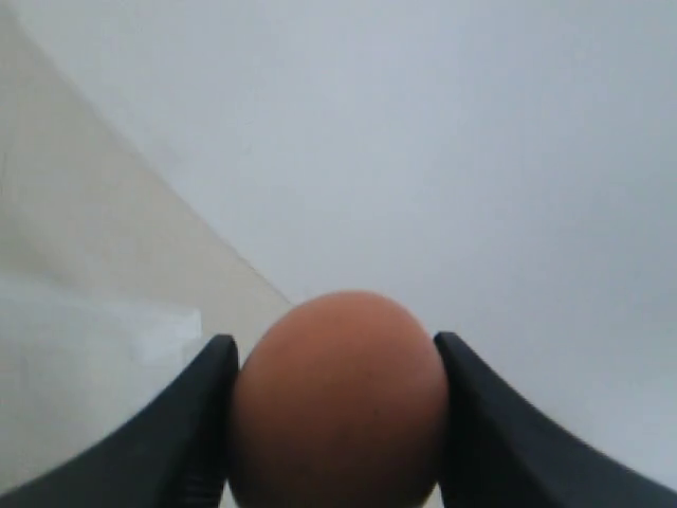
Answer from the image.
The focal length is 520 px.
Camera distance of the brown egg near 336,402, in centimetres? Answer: Approximately 8.5 centimetres
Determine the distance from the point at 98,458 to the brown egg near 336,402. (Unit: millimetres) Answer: Approximately 35 millimetres
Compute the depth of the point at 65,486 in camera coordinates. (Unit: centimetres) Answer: Approximately 6.5 centimetres
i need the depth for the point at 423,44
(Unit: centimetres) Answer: Approximately 38.2 centimetres
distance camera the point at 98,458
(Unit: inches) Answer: Approximately 2.9 inches
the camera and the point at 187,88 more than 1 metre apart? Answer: No
